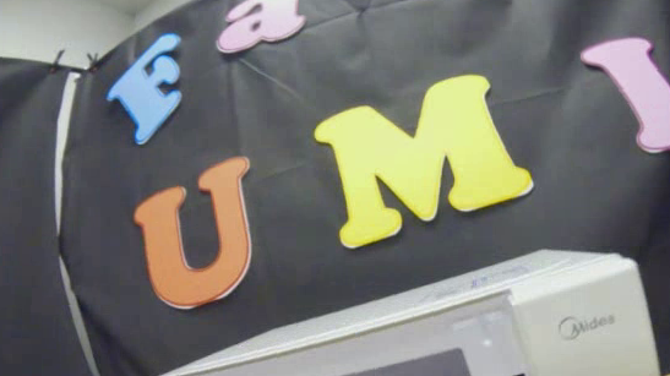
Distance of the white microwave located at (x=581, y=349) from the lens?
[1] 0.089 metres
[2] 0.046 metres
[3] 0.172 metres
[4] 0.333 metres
[3] 0.172 metres
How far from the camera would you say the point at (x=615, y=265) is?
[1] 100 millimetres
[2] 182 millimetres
[2] 182 millimetres
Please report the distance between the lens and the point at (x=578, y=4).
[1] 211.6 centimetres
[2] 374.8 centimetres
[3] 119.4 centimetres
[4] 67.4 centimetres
[4] 67.4 centimetres
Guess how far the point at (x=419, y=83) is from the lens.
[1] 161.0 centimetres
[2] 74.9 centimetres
[2] 74.9 centimetres
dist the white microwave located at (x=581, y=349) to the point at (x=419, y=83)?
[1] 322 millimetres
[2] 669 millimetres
[2] 669 millimetres
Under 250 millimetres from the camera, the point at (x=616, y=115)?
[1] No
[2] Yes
[1] No
